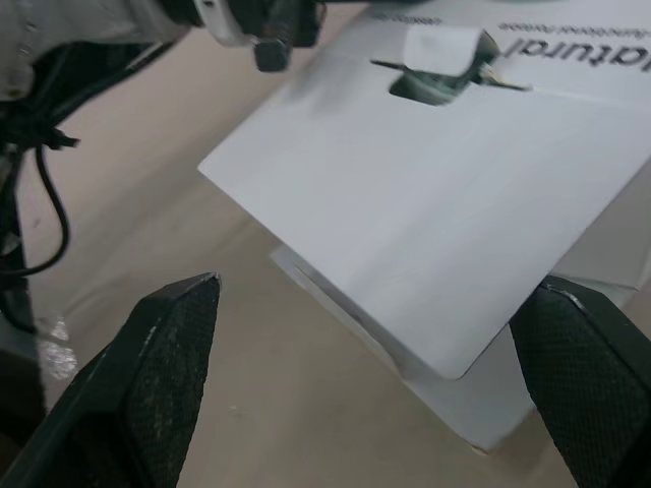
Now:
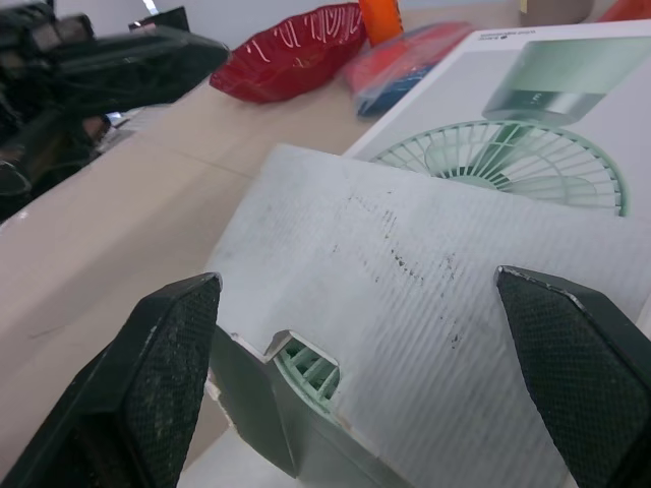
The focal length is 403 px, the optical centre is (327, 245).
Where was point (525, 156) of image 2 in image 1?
out of view
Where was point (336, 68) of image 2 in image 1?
out of view
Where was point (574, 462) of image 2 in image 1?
on the gripper
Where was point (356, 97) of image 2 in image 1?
out of view
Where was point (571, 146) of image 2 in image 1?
out of view
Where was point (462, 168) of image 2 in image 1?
out of view
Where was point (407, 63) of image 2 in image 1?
out of view
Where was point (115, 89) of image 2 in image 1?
moved
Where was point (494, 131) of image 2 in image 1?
out of view
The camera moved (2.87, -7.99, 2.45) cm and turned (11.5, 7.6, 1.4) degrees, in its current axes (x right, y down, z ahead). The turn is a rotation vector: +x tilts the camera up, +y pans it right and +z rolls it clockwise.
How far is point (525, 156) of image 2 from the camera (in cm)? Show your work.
In image 1: out of view, so can't triangulate
Depth by eye ≈ 16.3 cm
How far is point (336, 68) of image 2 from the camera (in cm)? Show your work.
In image 1: out of view, so can't triangulate
Depth by eye ≈ 48.8 cm
